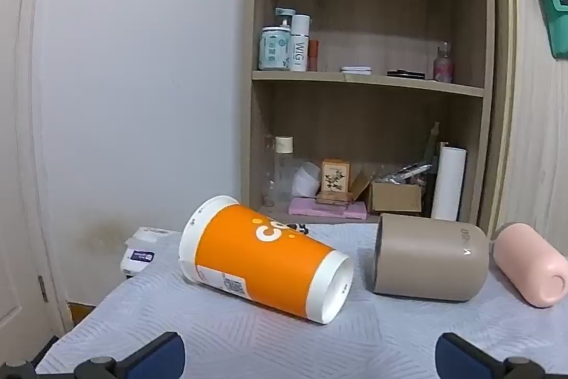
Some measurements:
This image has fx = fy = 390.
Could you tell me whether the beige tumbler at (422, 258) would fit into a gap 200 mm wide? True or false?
true
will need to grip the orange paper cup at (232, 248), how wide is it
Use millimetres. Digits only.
70
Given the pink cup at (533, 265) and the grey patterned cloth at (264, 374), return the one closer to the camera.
grey patterned cloth
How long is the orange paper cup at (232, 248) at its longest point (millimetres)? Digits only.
155
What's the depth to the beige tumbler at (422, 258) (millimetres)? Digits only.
338
